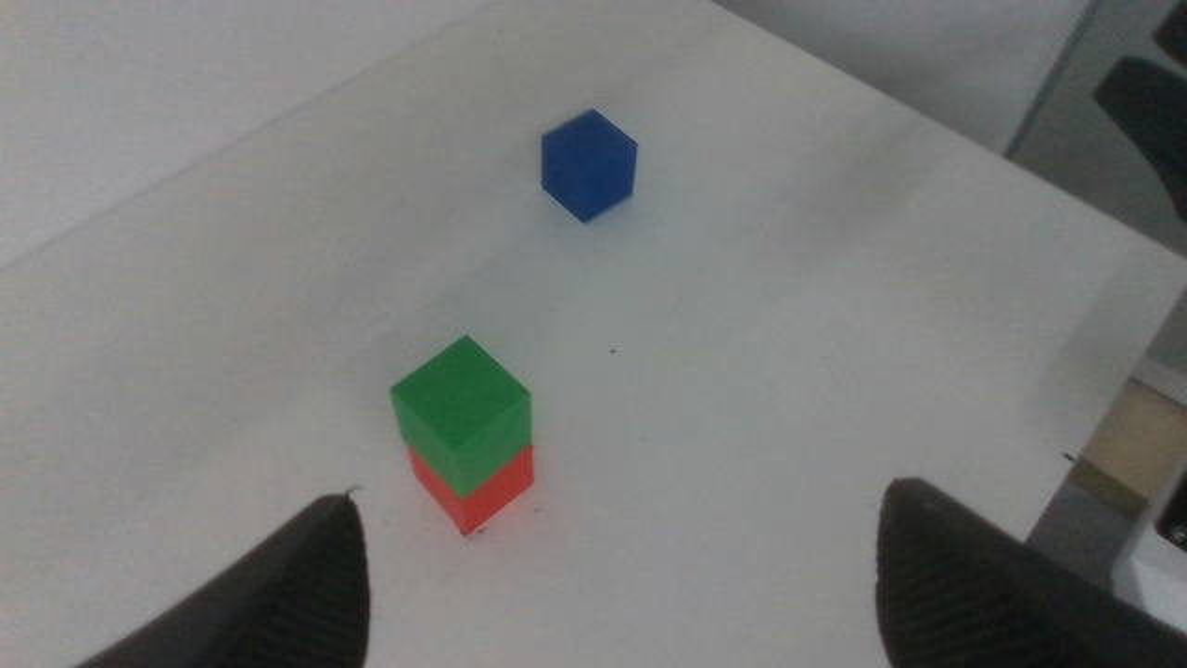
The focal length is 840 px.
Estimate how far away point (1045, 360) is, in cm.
55.9
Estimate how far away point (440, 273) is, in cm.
58.7
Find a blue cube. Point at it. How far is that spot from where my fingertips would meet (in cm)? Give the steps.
Where the fingertips would meet: pixel (628, 540), depth: about 11.9 cm
Blue cube: pixel (587, 149), depth: about 58.9 cm
Forward = object depth - fingertip depth = 58.9 - 11.9 = 47.0 cm
Right of the fingertips: about -1.4 cm
Down from the fingertips: about -16.1 cm
Total distance = sqrt(forward^2 + right^2 + down^2) = sqrt(47.0^2 + (-1.4)^2 + (-16.1)^2) = 49.7 cm
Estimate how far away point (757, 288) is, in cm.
58.7
